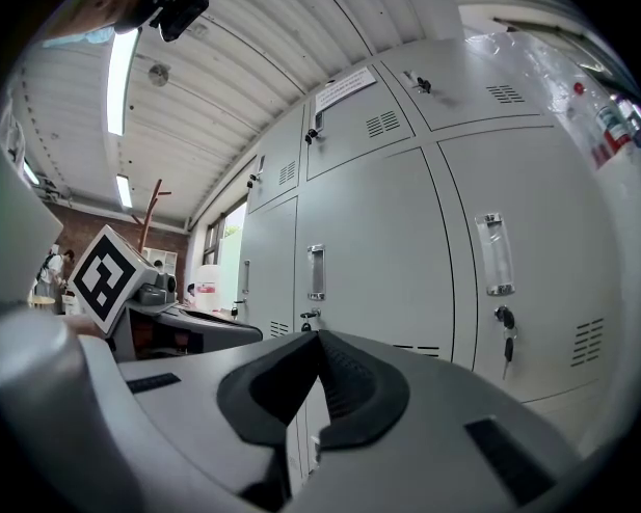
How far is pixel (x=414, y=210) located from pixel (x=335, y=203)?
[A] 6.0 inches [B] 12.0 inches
A
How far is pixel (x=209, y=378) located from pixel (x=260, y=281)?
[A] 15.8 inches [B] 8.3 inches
A
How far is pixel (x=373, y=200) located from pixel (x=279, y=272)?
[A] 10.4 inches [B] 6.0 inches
A
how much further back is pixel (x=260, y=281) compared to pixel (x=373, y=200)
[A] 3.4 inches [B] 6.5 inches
B
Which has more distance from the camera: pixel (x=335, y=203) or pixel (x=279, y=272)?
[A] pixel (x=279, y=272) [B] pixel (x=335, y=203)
A
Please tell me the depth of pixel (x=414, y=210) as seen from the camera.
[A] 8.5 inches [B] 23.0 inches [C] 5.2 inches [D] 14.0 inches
A
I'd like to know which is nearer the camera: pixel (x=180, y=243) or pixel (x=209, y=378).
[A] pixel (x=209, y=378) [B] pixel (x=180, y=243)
A
